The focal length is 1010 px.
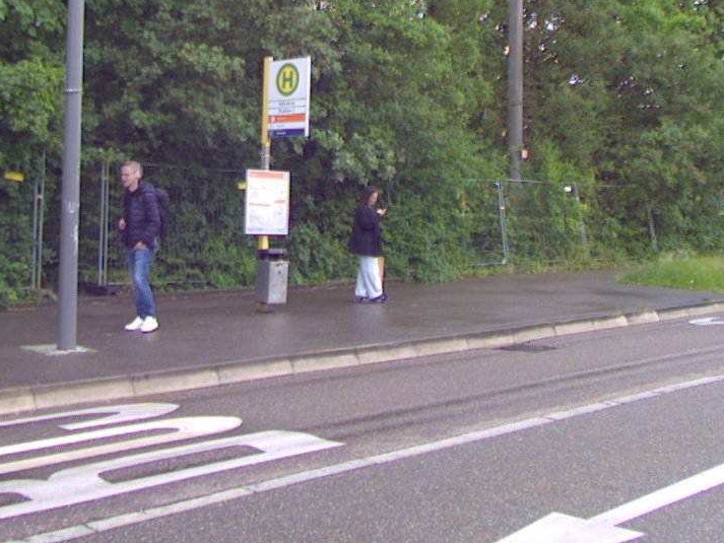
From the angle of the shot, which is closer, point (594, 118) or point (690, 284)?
point (690, 284)

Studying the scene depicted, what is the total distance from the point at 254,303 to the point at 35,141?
12.6ft

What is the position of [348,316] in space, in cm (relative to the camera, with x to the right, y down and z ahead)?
(-19, 55, 1327)

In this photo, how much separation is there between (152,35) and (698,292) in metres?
10.2

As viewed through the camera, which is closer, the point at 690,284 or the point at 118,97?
the point at 118,97

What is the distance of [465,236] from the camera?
2182cm

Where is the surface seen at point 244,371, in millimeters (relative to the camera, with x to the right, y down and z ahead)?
(-1137, 924, 9672)

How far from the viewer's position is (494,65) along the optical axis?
26327 millimetres

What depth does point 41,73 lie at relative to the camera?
1263cm

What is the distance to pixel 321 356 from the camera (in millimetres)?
10508

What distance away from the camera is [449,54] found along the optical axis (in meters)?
21.2

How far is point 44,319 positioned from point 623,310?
8.31 m

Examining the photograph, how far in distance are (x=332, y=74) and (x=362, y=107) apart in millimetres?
872

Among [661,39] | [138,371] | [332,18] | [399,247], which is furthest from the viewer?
[661,39]

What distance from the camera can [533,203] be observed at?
2431 centimetres

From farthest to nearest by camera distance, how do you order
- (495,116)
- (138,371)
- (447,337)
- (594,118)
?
(594,118) → (495,116) → (447,337) → (138,371)

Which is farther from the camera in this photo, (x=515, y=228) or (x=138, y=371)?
(x=515, y=228)

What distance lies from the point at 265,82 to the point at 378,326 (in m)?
3.62

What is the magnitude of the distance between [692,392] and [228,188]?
30.7 ft

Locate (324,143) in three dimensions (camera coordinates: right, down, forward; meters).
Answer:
(-0.70, -2.21, 18.15)

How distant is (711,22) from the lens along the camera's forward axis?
33.5 meters

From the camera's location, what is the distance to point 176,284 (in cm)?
1591

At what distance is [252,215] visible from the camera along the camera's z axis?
44.1 ft
